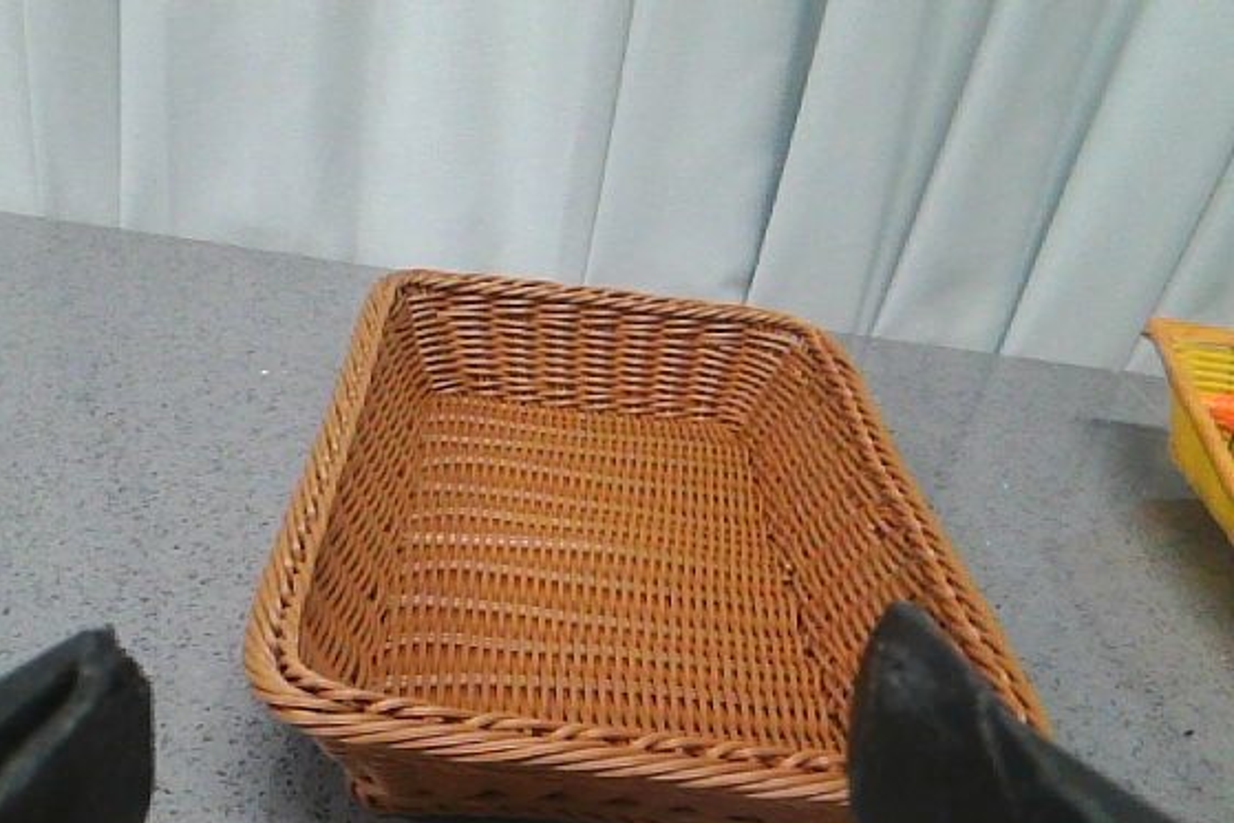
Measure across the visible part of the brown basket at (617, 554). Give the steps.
Real size ~ 24.6 cm
Edge pixels: (278, 532), (971, 583)
Size in the image = sqrt((971 - 278)**2 + (583 - 532)**2) = 695 px
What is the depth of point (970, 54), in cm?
67.4
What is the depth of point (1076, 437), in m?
0.68
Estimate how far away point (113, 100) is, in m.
0.69
